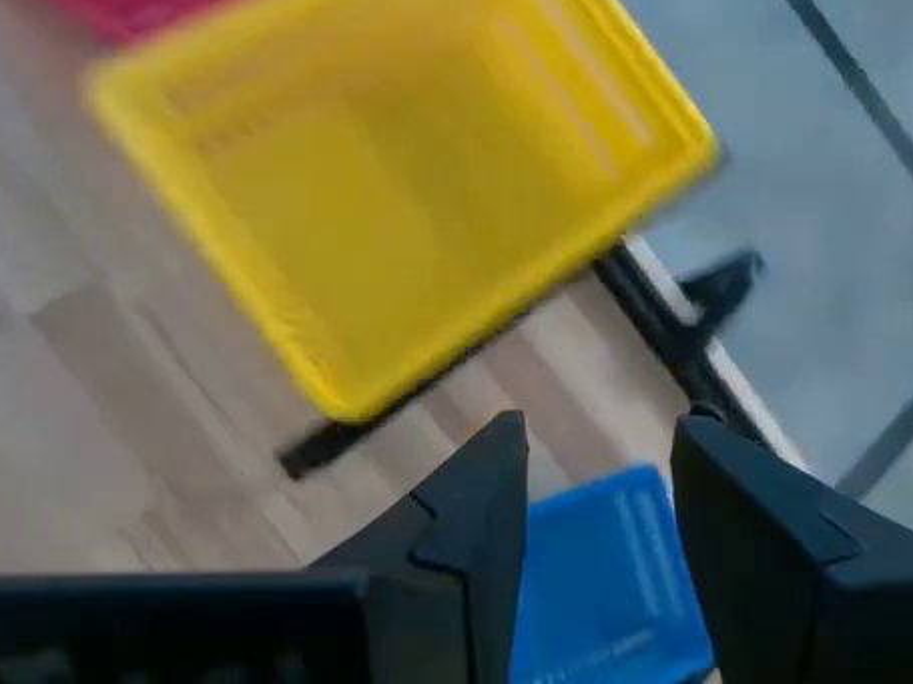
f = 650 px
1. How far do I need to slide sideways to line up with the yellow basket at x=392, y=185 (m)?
It's 0.068 m left.
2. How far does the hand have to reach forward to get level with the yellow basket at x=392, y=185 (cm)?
I'd say 16.2 cm.
